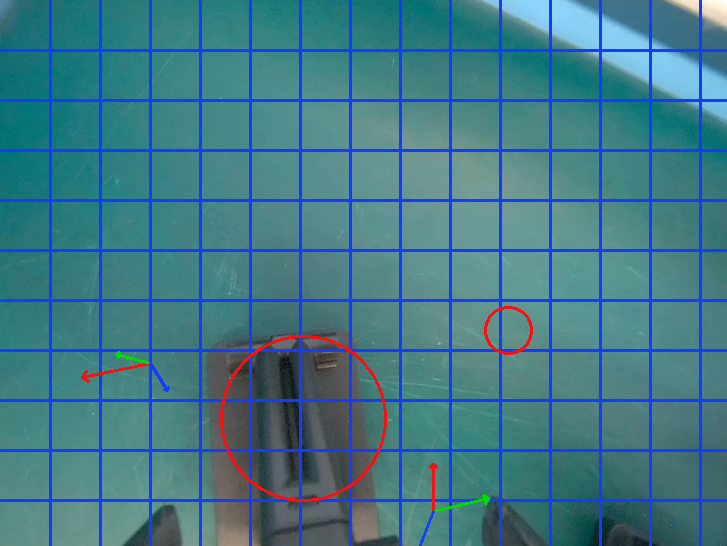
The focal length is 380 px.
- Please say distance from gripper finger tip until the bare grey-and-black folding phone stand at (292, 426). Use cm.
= 5
